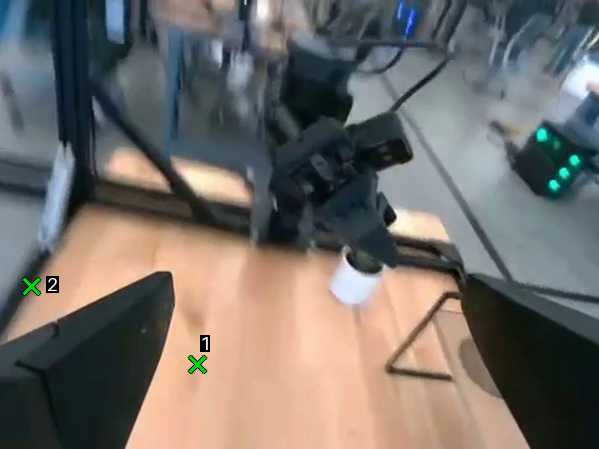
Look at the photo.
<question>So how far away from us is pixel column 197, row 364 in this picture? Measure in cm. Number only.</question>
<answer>53</answer>
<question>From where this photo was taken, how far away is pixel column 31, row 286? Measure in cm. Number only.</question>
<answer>54</answer>
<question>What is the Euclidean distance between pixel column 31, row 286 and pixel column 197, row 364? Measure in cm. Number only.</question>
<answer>25</answer>
